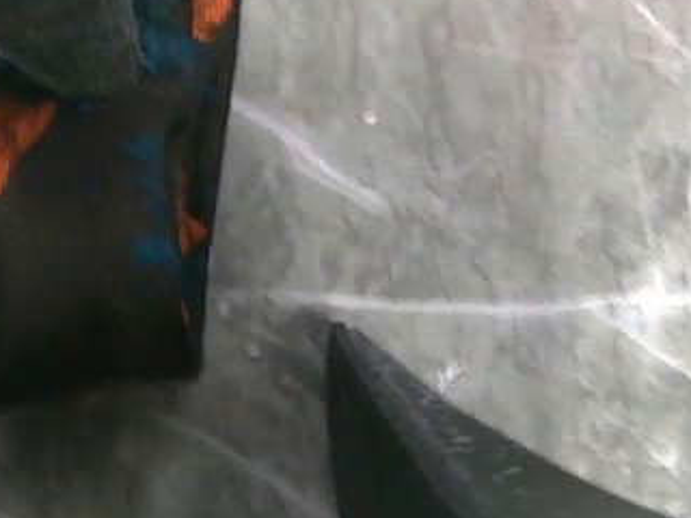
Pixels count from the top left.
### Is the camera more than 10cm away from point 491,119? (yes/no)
yes

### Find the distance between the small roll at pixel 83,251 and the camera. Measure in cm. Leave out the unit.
12.0

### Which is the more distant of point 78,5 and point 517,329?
point 517,329

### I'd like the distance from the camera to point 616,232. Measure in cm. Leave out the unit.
16.9

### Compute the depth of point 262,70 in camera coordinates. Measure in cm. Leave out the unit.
16.2

